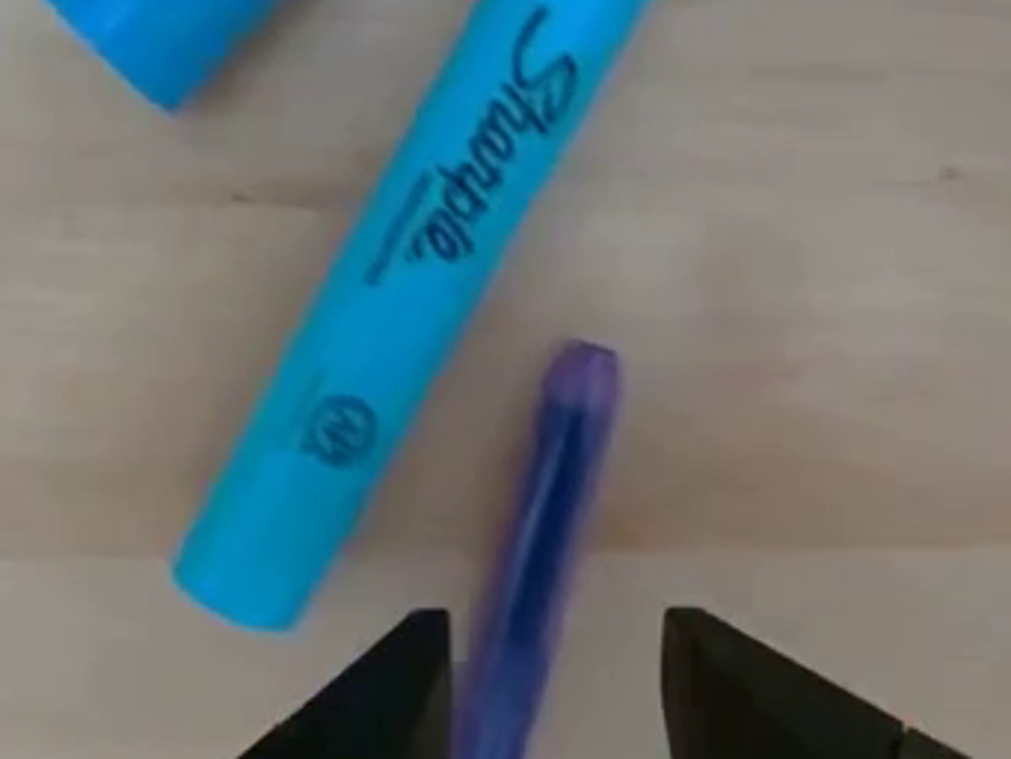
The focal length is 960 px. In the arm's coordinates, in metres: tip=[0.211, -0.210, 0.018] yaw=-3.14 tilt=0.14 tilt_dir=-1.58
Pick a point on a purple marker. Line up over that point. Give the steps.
Purple marker: pixel (544, 514)
Going straight down, the gripper lands at: (547, 585)
Offset right in the picture ≈ -0.001 m
Offset up in the picture ≈ 0.010 m
Picture right, in the arm's axes = (cos(yaw), sin(yaw)) = (cos(-3.14), sin(-3.14)) = (-1.000, -0.002)
Picture up, in the arm's axes = (-sin(yaw), cos(yaw)) = (0.002, -1.000)
Move = offset right × picture right + offset up × picture up = -0.001 × (-1.000, -0.002) + 0.010 × (0.002, -1.000) = (0.001, -0.010) m
Target = tip + move = (0.211, -0.210) + (0.001, -0.010) = (0.212, -0.220) m
Distance to move = √(0.001² + (-0.010)²) = 0.010 m
Lined up to begin with (within 0.02 m)? 0.010 < 0.02, so yes
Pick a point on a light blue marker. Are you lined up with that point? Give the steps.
Light blue marker: pixel (425, 262)
Going straight down, the gripper lands at: (547, 585)
Offset right in the picture ≈ -0.016 m
Offset up in the picture ≈ 0.044 m
Picture right, in the arm's axes = (cos(yaw), sin(yaw)) = (cos(-3.14), sin(-3.14)) = (-1.000, -0.002)
Picture up, in the arm's axes = (-sin(yaw), cos(yaw)) = (0.002, -1.000)
Move = offset right × picture right + offset up × picture up = -0.016 × (-1.000, -0.002) + 0.044 × (0.002, -1.000) = (0.016, -0.044) m
Target = tip + move = (0.211, -0.210) + (0.016, -0.044) = (0.227, -0.254) m
Distance to move = √(0.016² + (-0.044)²) = 0.047 m
Lined up (within 0.02 m)? 0.047 ≥ 0.02, so no
